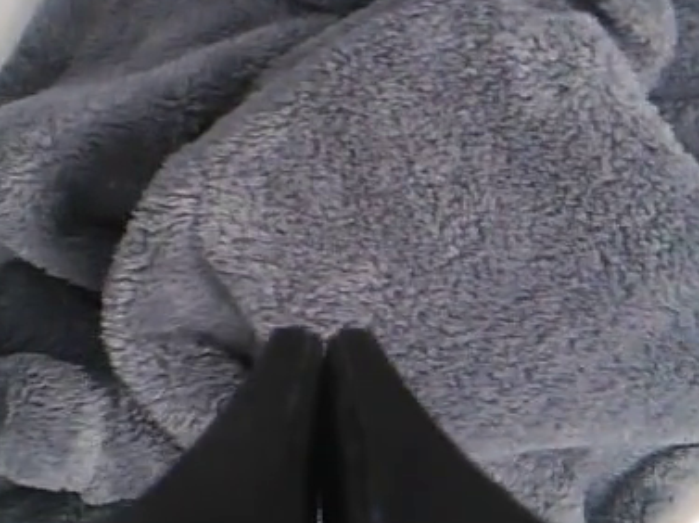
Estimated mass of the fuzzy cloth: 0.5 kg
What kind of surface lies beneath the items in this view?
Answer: Only small patches of a pale, plain surface show at the corners.
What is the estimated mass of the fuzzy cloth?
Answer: The fuzzy cloth has an estimated mass of 0.5 kg.
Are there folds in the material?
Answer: Yes, several folds.
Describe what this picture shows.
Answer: A close-up of rumpled, fuzzy grey fabric, with two dark gripper fingers reaching in from the bottom edge.
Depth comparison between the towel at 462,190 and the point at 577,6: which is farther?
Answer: the point at 577,6
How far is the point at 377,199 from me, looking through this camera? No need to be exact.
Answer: 0.21 meters
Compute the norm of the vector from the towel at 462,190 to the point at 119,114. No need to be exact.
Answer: 0.09 meters
